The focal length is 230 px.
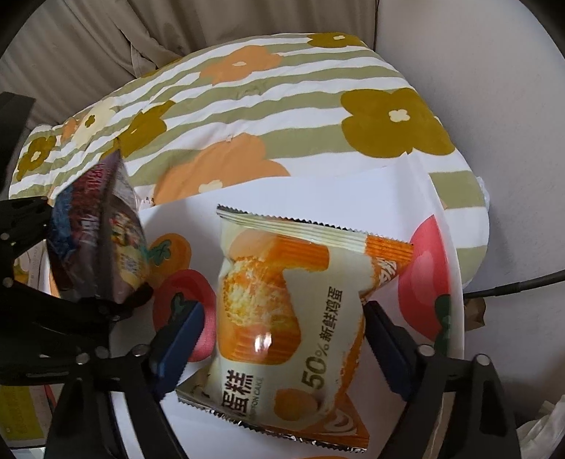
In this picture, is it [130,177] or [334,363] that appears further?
[130,177]

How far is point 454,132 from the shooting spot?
50.6 cm

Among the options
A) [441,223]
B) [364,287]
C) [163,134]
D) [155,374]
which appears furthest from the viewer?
[163,134]

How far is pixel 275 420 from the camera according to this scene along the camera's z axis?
2.47 inches

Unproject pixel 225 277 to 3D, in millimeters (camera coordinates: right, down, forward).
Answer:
(-24, 20, 90)

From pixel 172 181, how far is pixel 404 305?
1.503 feet

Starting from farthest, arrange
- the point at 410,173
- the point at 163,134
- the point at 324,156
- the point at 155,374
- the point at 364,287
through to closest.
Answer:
the point at 163,134 > the point at 324,156 > the point at 410,173 > the point at 364,287 > the point at 155,374

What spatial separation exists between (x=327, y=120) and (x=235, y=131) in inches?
7.99

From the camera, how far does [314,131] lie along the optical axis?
426mm

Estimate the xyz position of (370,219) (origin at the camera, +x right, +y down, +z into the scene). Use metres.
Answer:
(0.060, -0.007, 0.147)

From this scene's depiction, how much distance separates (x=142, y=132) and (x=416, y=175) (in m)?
0.677

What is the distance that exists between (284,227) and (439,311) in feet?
0.326

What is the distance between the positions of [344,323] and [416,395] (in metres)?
0.040

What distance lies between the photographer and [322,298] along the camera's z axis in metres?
0.081

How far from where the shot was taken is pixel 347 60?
55.0 centimetres

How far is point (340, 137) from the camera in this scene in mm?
412

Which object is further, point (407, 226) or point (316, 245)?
point (407, 226)

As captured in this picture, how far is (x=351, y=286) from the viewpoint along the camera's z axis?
8.5 cm

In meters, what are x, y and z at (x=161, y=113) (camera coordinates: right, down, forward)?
(-0.365, -0.361, 0.545)

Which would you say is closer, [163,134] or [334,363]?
[334,363]

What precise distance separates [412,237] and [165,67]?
1.094 metres

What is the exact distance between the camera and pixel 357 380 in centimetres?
10.5

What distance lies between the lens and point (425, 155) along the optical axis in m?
0.361
